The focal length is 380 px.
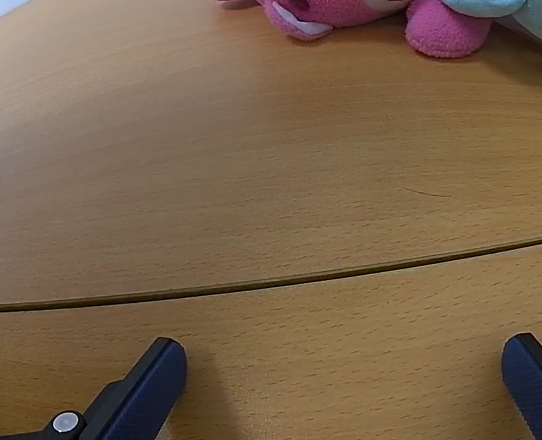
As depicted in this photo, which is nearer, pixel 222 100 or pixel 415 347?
pixel 415 347

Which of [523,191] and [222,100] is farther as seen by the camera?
[222,100]

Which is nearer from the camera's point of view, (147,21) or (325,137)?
(325,137)

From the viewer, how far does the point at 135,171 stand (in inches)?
7.99

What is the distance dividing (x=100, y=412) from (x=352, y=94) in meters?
0.200

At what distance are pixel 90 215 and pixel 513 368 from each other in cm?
20.1

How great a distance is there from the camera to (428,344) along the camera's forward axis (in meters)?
0.123

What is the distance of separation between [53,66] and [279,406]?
36.9cm

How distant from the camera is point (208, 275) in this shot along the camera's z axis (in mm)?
155

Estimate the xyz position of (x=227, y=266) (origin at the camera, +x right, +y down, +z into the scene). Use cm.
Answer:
(-1.8, 1.9, 15.6)

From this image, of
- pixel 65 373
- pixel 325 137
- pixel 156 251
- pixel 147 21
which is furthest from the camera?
pixel 147 21

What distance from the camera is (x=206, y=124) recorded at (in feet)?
0.707

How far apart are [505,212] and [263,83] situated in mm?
160

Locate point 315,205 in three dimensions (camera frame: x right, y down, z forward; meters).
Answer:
(0.020, -0.006, 0.169)

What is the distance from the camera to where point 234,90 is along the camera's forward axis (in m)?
0.231

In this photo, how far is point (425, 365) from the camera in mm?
118

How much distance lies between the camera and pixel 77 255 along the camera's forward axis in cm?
17.4

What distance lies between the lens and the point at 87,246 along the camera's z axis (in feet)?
0.579

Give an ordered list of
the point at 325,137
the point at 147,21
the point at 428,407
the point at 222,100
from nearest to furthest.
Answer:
1. the point at 428,407
2. the point at 325,137
3. the point at 222,100
4. the point at 147,21

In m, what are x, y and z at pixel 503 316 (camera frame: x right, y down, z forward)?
(0.087, 0.037, 0.122)

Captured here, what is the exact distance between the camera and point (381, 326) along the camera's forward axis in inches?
5.12

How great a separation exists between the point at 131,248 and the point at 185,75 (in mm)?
141

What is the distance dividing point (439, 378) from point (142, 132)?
0.205 metres
